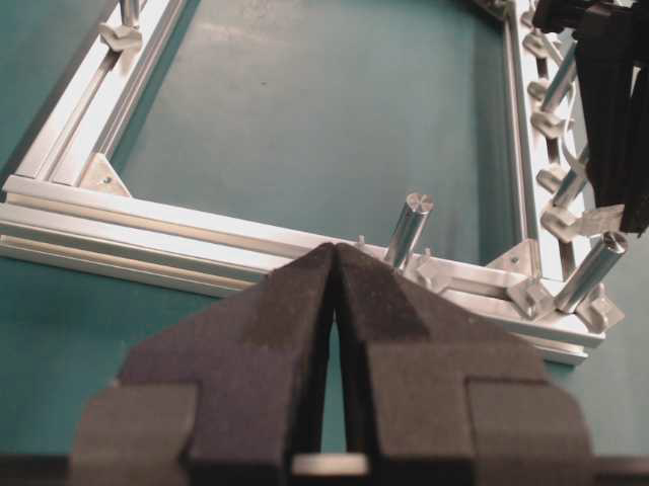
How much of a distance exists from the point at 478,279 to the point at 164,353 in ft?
0.856

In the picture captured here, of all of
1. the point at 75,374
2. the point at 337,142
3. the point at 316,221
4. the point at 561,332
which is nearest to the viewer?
the point at 75,374

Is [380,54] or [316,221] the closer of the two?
[316,221]

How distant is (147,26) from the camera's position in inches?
16.10

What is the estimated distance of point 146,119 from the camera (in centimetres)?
39.3

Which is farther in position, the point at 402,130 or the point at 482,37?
the point at 482,37

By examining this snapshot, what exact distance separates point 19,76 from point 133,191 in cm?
12.4

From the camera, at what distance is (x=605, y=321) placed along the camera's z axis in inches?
12.22

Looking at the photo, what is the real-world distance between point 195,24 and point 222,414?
0.435m

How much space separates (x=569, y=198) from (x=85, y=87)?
278 millimetres

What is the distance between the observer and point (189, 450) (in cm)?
6.6

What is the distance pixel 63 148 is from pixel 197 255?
0.346ft

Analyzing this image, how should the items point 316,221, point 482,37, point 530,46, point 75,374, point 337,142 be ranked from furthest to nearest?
point 482,37
point 530,46
point 337,142
point 316,221
point 75,374

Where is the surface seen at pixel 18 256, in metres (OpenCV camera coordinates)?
(-0.145, 0.009, 0.317)

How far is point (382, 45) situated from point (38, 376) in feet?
1.088

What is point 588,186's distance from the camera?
417 millimetres

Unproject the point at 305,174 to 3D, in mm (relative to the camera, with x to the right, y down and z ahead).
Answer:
(-5, -38, 384)

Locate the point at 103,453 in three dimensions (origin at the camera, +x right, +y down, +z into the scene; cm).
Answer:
(-2.2, 2.2, 6.6)

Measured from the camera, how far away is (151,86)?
41.2 cm

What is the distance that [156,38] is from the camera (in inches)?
16.38

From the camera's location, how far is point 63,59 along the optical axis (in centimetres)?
41.8

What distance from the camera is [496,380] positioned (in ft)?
0.244

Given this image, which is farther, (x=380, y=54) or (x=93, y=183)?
(x=380, y=54)
